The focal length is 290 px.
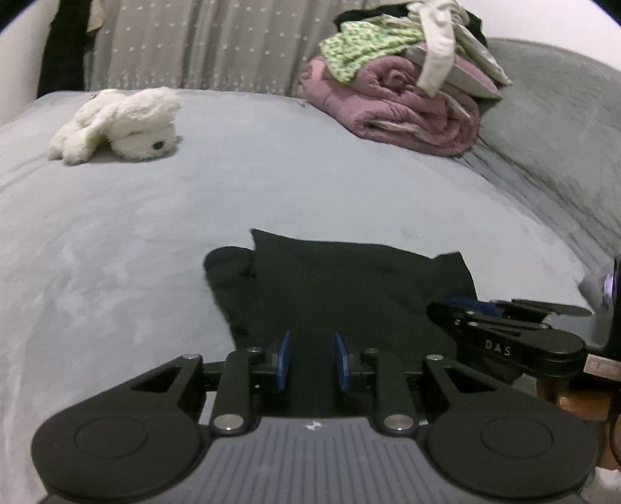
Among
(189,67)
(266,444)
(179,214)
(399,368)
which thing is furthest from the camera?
(189,67)

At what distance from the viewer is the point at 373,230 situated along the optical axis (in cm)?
35.9

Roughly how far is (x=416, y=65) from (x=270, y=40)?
1661mm

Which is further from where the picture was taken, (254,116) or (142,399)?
(254,116)

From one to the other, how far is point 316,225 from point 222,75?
2.219m

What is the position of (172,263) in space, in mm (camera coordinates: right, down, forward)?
(-122, -4, 231)

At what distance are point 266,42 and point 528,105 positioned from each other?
6.409ft

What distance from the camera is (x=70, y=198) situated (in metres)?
0.263

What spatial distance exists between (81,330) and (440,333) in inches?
10.63

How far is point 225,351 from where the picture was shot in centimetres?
18.2

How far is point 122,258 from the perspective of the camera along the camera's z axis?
21.8cm

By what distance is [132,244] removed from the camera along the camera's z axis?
235 millimetres

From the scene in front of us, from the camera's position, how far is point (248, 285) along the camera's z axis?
21.0 centimetres

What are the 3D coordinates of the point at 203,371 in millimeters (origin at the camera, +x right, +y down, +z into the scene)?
(-36, 34, 87)

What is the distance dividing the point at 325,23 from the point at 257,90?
813mm

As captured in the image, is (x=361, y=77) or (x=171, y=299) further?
(x=361, y=77)

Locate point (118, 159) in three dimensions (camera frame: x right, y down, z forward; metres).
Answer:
(-0.313, -0.174, 0.366)

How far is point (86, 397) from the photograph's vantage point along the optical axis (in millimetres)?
122

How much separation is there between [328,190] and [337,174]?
0.270 ft

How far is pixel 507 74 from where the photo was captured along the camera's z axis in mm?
771

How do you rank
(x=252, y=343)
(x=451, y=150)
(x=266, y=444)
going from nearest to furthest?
(x=266, y=444) → (x=252, y=343) → (x=451, y=150)

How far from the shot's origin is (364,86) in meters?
0.773

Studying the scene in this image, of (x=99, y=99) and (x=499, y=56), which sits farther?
(x=499, y=56)
